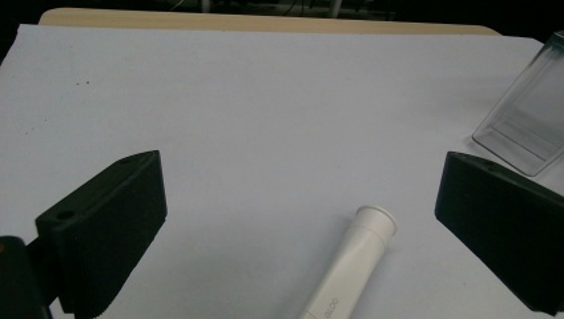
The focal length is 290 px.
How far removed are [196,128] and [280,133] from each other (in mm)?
70

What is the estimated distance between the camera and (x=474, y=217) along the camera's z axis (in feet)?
0.274

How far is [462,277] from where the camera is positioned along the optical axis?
18.7cm

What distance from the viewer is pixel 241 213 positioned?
192 mm

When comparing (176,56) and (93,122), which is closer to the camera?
(93,122)

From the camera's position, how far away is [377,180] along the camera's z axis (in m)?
0.232

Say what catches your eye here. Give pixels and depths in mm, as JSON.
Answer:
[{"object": "white tube", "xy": [355, 261], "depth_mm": 160}]

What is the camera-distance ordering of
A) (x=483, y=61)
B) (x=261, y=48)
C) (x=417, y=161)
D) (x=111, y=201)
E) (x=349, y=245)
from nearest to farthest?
(x=111, y=201)
(x=349, y=245)
(x=417, y=161)
(x=261, y=48)
(x=483, y=61)

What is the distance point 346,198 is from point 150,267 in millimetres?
136

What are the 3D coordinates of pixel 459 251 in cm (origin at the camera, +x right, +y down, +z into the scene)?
(12.3, 6.4, 20.0)

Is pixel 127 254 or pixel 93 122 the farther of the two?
pixel 93 122

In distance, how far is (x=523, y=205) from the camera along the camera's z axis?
0.231 feet

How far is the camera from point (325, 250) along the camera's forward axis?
184 mm

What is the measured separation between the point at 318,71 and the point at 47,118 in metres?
0.255

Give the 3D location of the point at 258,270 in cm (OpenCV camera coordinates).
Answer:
(-1.4, 6.5, 16.8)

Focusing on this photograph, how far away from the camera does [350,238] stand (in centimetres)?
17.0

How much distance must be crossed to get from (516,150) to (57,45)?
1.499ft

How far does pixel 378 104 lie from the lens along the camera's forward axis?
0.304 meters
